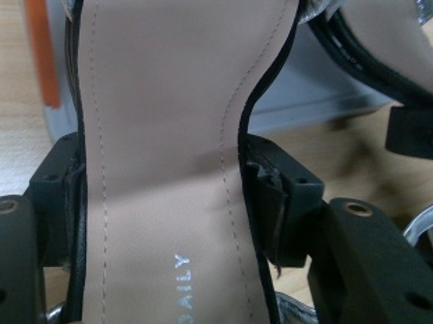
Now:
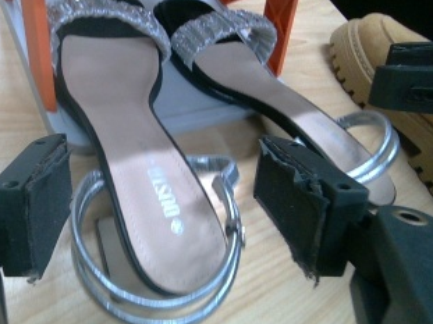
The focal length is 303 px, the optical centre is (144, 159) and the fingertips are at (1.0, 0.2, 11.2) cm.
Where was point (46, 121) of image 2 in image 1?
[45, 118]
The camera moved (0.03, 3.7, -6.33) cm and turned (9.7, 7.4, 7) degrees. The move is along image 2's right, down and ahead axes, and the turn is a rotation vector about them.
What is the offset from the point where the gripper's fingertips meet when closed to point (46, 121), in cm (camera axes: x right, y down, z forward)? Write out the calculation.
Same point in image 1: (45, 118)
Lens distortion: small
With the camera's turn undone = (45, 118) rotated by (-9.7, -7.4, -7) degrees = (-1, 184)
Parallax in y = 184 - 121 = 63 px
Pixels from centre = 184 - 159 = 25 px
Depth = (focal length × move down - pixels from centre × move ahead) / parallax = (303 × 3.7 - 25 × (-6.33)) / 63 = (1121.1 - (-158.25)) / 63 = 1279.35 / 63 = 20.3 cm
Right of the camera = (x - centre x) × depth / focal length = (46 - 144) × 20.3 / 303 = -6.6 cm
Down from the camera = (y - centre y) × depth / focal length = (121 - 159) × 20.3 / 303 = -2.5 cm
From the fingertips = (right, down, depth) - fingertips = (-6.6, -2.5, 20.3) - (1.0, 0.2, 11.2) = (-7.6, -2.7, 9.1) cm
Between the fingers? no
